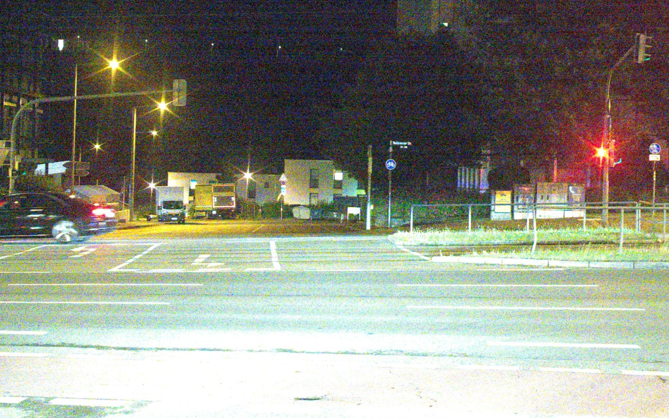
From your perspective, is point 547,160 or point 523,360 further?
point 547,160

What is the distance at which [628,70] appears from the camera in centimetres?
5208

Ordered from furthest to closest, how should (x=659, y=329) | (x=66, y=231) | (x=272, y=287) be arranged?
(x=66, y=231) > (x=272, y=287) > (x=659, y=329)

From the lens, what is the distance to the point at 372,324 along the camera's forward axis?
49.7 feet

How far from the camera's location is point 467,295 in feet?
62.2

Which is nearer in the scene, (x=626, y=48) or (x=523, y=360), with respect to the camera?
(x=523, y=360)

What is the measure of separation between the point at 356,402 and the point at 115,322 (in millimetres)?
5838

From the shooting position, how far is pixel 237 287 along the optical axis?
787 inches

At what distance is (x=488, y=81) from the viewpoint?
197ft

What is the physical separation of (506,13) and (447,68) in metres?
5.34

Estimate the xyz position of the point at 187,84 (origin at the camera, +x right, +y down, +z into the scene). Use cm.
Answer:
(-581, -487, 5284)

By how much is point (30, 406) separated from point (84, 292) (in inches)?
386

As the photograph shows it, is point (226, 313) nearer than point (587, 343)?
No

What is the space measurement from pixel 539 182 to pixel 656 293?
4246 centimetres

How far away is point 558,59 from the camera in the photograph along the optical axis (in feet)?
172

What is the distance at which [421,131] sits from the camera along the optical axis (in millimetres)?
58212

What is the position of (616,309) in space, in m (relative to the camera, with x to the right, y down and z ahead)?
(3.57, 1.27, 16.94)

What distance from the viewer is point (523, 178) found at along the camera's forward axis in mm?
61129

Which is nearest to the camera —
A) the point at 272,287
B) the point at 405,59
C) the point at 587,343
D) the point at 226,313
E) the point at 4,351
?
the point at 4,351

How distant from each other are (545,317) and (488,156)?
4354 centimetres

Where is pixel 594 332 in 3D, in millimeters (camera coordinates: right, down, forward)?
(2893, 1360, 14850)

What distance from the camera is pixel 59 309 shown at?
1651 centimetres

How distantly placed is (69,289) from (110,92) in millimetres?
33773
